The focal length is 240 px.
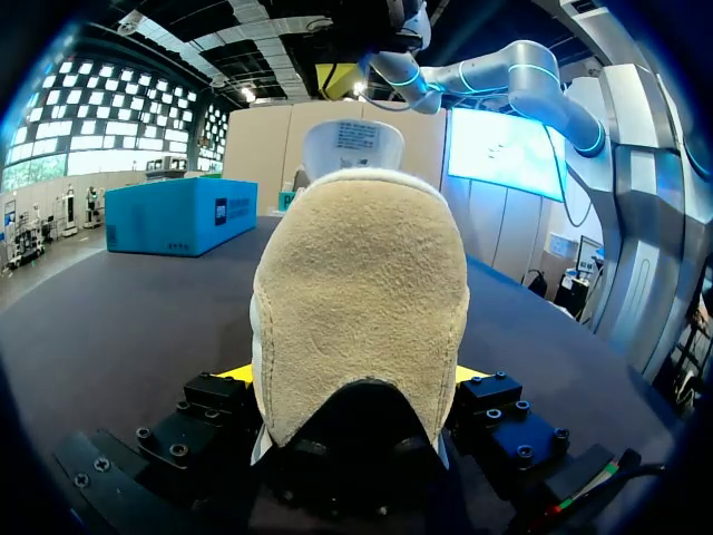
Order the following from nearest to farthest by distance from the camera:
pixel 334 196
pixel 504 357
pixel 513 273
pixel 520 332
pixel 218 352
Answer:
pixel 334 196, pixel 218 352, pixel 504 357, pixel 520 332, pixel 513 273

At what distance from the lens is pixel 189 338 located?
0.158 m

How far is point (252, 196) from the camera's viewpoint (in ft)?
2.011

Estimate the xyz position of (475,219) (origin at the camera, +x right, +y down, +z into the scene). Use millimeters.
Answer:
(1235, -552, 2146)

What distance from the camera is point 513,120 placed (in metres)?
1.316

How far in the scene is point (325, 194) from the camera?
66 mm

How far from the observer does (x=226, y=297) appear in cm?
23.9

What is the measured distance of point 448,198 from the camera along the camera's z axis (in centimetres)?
202.7

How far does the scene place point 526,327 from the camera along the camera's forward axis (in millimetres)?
238

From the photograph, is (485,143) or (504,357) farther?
(485,143)

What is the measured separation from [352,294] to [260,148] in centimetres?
274.0

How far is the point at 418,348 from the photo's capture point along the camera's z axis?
67mm

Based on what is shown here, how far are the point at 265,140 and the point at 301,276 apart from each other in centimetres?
272.0

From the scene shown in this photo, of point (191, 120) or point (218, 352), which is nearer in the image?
point (218, 352)

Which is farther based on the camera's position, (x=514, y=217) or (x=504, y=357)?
(x=514, y=217)

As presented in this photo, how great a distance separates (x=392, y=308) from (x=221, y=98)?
7437mm

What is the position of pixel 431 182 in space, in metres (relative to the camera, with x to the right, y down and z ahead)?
(0.721, -0.847, 2.004)

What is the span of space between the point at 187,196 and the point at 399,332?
0.411 meters

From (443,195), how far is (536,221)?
125.9 cm

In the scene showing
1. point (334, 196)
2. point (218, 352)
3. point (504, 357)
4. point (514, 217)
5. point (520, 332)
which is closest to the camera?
point (334, 196)

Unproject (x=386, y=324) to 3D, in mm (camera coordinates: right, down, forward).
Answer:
(9, 15, 66)

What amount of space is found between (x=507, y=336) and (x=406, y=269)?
22.9 centimetres

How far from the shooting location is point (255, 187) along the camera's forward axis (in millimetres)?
628
